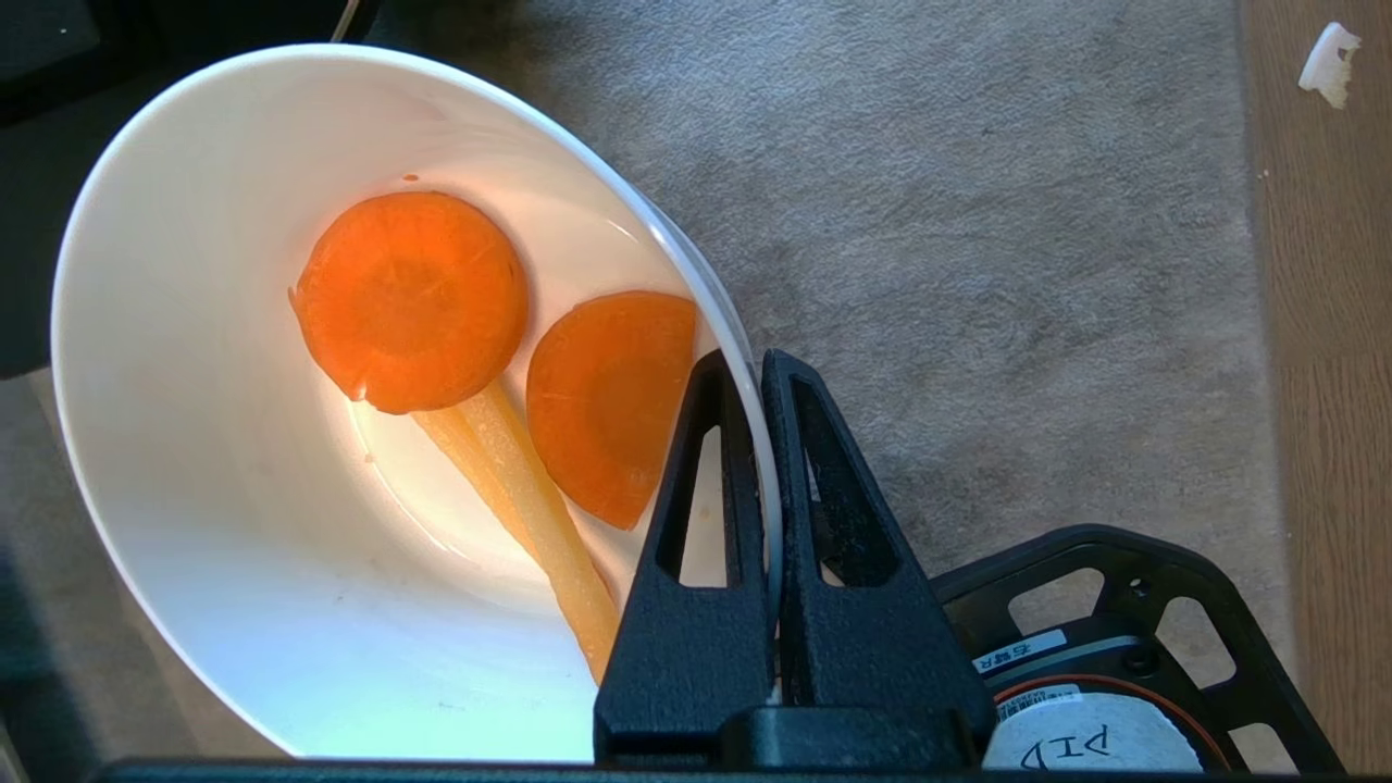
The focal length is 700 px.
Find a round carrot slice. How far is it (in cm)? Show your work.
Location: (408, 297)
Endpoints: (330, 376), (495, 225)
Size in the image = sqrt((495 - 330)**2 + (376 - 225)**2) = 224 px
Physical size ~ 4.3 cm
Depth = focal length * physical size / size in the image = 700 * 4.3 / 224 = 13.4 cm
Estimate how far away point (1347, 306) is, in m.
0.69
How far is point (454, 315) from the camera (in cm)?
13.3
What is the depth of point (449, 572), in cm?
15.7
